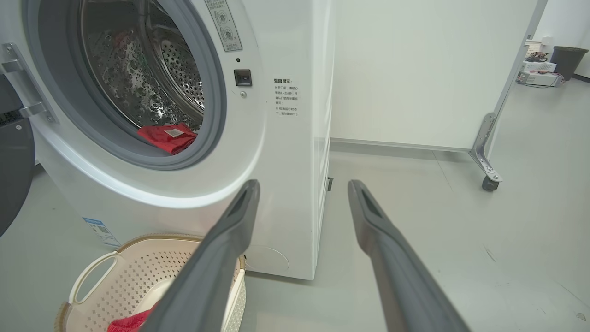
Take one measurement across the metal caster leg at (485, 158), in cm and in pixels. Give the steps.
Real size ≈ 22.4 cm
Edges: (482, 125), (488, 190)
Size in the image = √((488 - 482)² + (190 - 125)²) = 65 px
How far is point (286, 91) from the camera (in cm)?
25.8
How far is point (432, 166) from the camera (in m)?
0.85
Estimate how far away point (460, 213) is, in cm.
66.1
